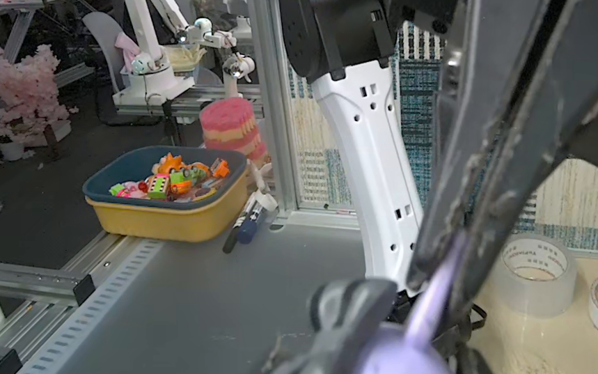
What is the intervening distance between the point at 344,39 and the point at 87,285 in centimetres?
52.5

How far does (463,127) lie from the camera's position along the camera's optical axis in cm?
8.8

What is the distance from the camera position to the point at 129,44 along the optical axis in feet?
5.09

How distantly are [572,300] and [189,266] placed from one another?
530 mm

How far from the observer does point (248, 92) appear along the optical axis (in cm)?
120.7

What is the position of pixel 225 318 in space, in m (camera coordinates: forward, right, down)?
(0.649, -0.087, 0.151)

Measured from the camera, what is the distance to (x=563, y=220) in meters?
0.69

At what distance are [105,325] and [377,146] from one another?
1.489 ft

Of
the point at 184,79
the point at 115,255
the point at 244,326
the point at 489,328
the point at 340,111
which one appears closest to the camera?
the point at 340,111

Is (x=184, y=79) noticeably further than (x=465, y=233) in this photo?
Yes

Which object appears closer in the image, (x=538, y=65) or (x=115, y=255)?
(x=538, y=65)

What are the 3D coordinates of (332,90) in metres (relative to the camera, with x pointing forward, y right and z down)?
(0.392, 0.030, -0.077)

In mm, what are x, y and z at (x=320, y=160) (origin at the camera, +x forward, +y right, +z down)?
(789, 41, -45)

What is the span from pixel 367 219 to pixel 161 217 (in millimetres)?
445

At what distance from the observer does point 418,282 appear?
8.8 cm

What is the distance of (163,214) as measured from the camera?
30.36 inches

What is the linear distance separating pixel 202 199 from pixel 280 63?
227 mm

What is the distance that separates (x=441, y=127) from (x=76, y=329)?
665 millimetres

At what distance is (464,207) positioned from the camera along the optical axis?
0.09 m

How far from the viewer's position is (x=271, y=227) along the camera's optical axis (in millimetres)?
797

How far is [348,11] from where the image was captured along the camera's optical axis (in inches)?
15.02

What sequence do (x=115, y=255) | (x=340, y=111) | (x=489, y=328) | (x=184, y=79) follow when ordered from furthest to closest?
(x=184, y=79), (x=115, y=255), (x=489, y=328), (x=340, y=111)

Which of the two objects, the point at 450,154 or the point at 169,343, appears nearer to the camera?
the point at 450,154
